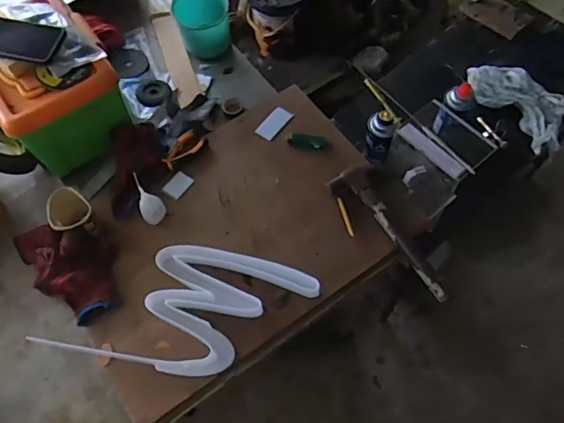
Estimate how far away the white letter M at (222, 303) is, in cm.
80.3
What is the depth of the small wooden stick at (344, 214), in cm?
89.2
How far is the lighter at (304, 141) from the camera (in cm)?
97.2
